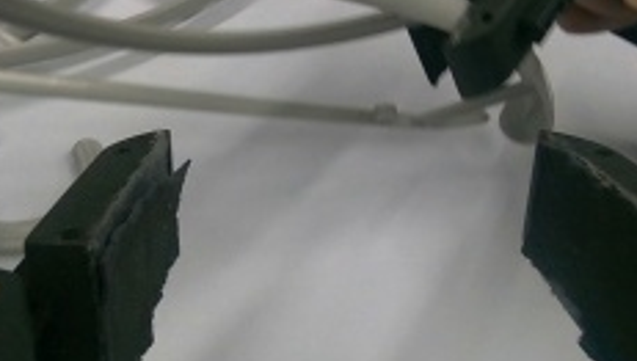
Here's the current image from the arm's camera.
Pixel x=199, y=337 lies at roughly 21 centimetres from the camera.
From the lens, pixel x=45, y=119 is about 24 centimetres away.
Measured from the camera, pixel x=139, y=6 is 31 centimetres away.
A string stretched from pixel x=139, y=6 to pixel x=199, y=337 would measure 19 centimetres.
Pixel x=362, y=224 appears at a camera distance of 26 centimetres.
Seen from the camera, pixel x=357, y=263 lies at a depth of 24 centimetres.
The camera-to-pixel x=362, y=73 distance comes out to 33 centimetres.
